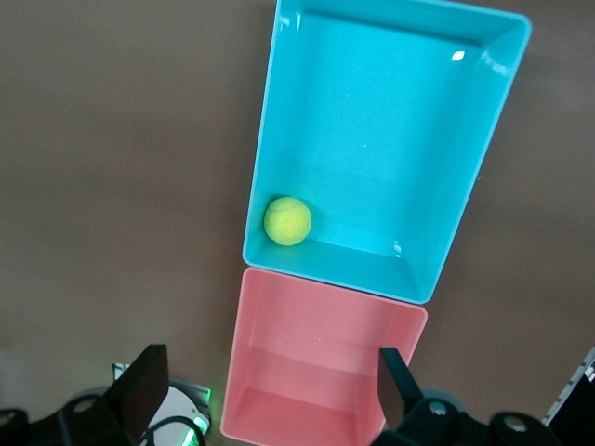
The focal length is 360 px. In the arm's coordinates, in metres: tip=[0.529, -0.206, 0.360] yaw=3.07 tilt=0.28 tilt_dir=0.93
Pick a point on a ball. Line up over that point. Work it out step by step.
Ball: at (288, 217)
Where the gripper would land: (329, 176)
Offset right in the image ≈ -0.051 m
Offset up in the image ≈ -0.046 m
Image right, in the arm's axes = (cos(yaw), sin(yaw)) = (cos(3.07), sin(3.07)) = (-0.997, 0.072)
Image up, in the arm's axes = (-sin(yaw), cos(yaw)) = (-0.072, -0.997)
Move = offset right × image right + offset up × image up = -0.051 × (-0.997, 0.072) + (-0.046) × (-0.072, -0.997) = (0.054, 0.042) m
New position = tip + move = (0.529, -0.206) + (0.054, 0.042) = (0.583, -0.164) m
Length of the move = √(0.054² + 0.042²) = 0.068 m
Already lined up (within 0.02 m)? 0.068 ≥ 0.02, so no
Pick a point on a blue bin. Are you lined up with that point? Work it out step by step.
Blue bin: at (387, 90)
Where the gripper would land: (329, 176)
Offset right in the image ≈ 0.072 m
Offset up in the image ≈ 0.113 m
Image right, in the arm's axes = (cos(yaw), sin(yaw)) = (cos(3.07), sin(3.07)) = (-0.997, 0.072)
Image up, in the arm's axes = (-sin(yaw), cos(yaw)) = (-0.072, -0.997)
Move = offset right × image right + offset up × image up = 0.072 × (-0.997, 0.072) + 0.113 × (-0.072, -0.997) = (-0.080, -0.107) m
New position = tip + move = (0.529, -0.206) + (-0.080, -0.107) = (0.449, -0.313) m
Length of the move = √((-0.080)² + (-0.107)²) = 0.134 m
Lined up (within 0.02 m)? 0.134 ≥ 0.02, so no
